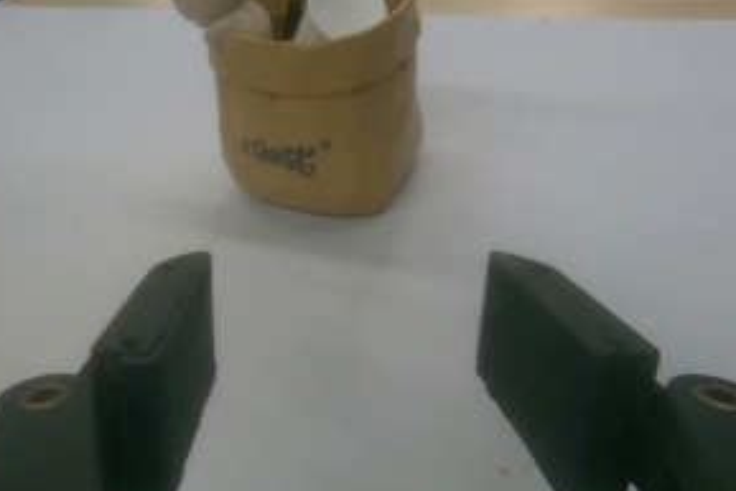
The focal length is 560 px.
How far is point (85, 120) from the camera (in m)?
0.333
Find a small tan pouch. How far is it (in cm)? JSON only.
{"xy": [317, 100], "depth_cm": 18.9}
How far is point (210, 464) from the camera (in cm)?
16.4
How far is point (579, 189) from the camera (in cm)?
22.0
